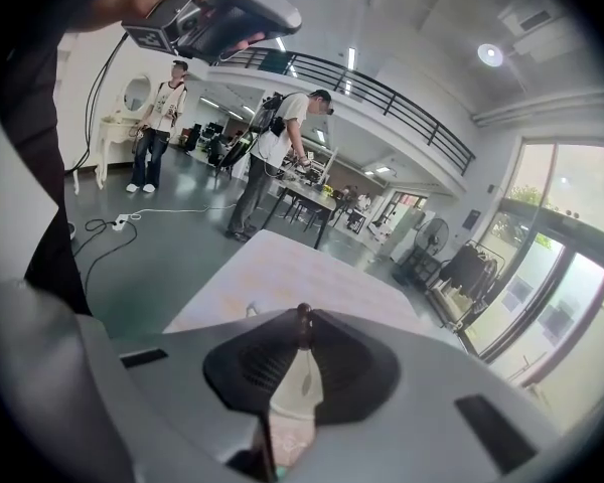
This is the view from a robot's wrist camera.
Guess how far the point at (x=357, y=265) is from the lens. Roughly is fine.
261cm, roughly.
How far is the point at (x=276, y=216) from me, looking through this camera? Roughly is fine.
Its depth is about 274cm.
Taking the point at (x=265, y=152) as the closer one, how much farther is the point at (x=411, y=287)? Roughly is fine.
Depth difference is 163cm.
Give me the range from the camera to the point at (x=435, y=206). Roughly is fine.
Approximately 350cm.
